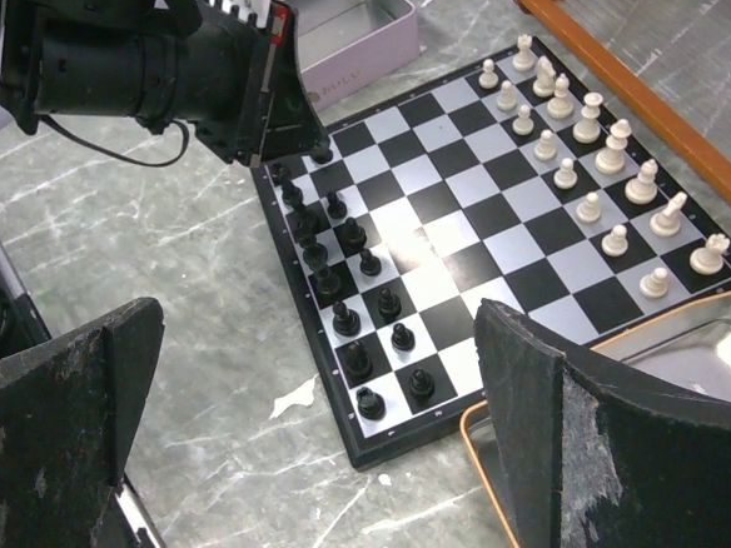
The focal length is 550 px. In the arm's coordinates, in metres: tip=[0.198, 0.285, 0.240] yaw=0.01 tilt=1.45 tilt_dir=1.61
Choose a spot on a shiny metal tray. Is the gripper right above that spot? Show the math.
Shiny metal tray: at (727, 347)
Spot straight below the gripper: (412, 474)
Error right in the picture ≈ 0.198 m
Error up in the picture ≈ 0.062 m
Picture right, in the arm's axes = (cos(yaw), sin(yaw)) = (cos(0.01), sin(0.01)) = (1.000, 0.010)
Picture up, in the arm's axes = (-sin(yaw), cos(yaw)) = (-0.010, 1.000)
Move = error right × picture right + error up × picture up = 0.198 × (1.000, 0.010) + 0.062 × (-0.010, 1.000) = (0.197, 0.064) m
Target = tip + move = (0.198, 0.285) + (0.197, 0.064) = (0.395, 0.349) m
Distance to move = √(0.197² + 0.064²) = 0.207 m
Lined up (within 0.02 m)? 0.207 ≥ 0.02, so no
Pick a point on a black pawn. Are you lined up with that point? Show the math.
Black pawn: at (344, 322)
Spot straight below the gripper: (412, 474)
Error right in the picture ≈ -0.036 m
Error up in the picture ≈ 0.092 m
Picture right, in the arm's axes = (cos(yaw), sin(yaw)) = (cos(0.01), sin(0.01)) = (1.000, 0.010)
Picture up, in the arm's axes = (-sin(yaw), cos(yaw)) = (-0.010, 1.000)
Move = error right × picture right + error up × picture up = -0.036 × (1.000, 0.010) + 0.092 × (-0.010, 1.000) = (-0.037, 0.092) m
Target = tip + move = (0.198, 0.285) + (-0.037, 0.092) = (0.161, 0.377) m
Distance to move = √((-0.037)² + 0.092²) = 0.099 m
Lined up (within 0.02 m)? 0.099 ≥ 0.02, so no
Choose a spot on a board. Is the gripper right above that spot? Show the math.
Board: at (439, 182)
Spot straight below the gripper: (412, 474)
Error right in the picture ≈ 0.039 m
Error up in the picture ≈ 0.211 m
Picture right, in the arm's axes = (cos(yaw), sin(yaw)) = (cos(0.01), sin(0.01)) = (1.000, 0.010)
Picture up, in the arm's axes = (-sin(yaw), cos(yaw)) = (-0.010, 1.000)
Move = error right × picture right + error up × picture up = 0.039 × (1.000, 0.010) + 0.211 × (-0.010, 1.000) = (0.037, 0.211) m
Target = tip + move = (0.198, 0.285) + (0.037, 0.211) = (0.235, 0.496) m
Distance to move = √(0.037² + 0.211²) = 0.214 m
Lined up (within 0.02 m)? 0.214 ≥ 0.02, so no
